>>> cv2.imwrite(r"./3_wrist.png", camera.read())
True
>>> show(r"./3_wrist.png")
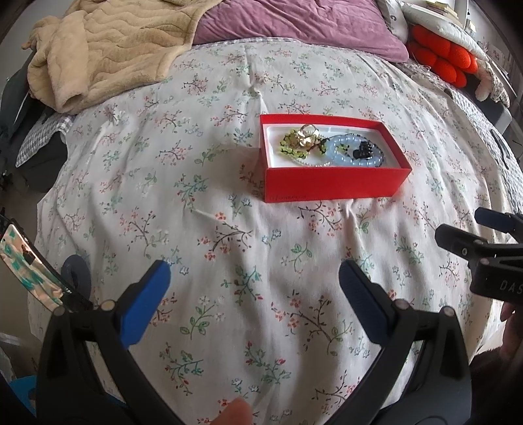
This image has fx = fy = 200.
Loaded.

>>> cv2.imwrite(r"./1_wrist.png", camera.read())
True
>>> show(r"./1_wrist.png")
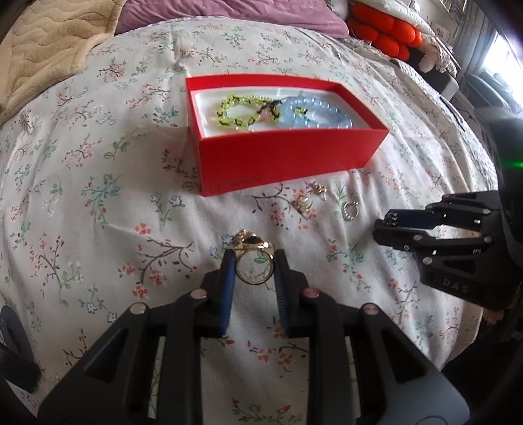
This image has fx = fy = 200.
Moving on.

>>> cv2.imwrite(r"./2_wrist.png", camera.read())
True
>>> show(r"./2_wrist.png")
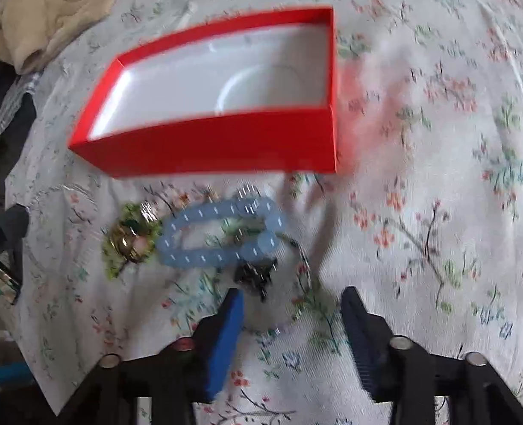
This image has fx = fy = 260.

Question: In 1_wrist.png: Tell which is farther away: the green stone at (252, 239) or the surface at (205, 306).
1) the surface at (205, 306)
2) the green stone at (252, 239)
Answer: 2

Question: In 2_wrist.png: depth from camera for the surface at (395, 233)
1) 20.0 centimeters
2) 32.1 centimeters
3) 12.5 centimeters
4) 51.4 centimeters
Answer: 3

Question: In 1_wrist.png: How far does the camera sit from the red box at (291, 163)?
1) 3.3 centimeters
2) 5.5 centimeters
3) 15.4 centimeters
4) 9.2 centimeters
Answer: 3

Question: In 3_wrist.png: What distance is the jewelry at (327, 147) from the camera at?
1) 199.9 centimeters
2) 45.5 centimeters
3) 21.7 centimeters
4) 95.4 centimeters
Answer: 3

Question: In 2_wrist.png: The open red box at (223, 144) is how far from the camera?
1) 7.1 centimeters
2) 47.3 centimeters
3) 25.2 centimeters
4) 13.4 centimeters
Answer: 4

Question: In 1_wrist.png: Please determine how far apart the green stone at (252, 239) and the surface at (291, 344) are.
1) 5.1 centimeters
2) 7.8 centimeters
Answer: 2

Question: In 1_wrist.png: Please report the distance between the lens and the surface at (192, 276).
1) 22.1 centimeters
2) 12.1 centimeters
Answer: 2

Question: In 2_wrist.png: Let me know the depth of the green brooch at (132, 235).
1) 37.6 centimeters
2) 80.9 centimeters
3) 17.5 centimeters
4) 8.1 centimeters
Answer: 3

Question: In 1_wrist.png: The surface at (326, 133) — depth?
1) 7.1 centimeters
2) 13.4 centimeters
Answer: 2

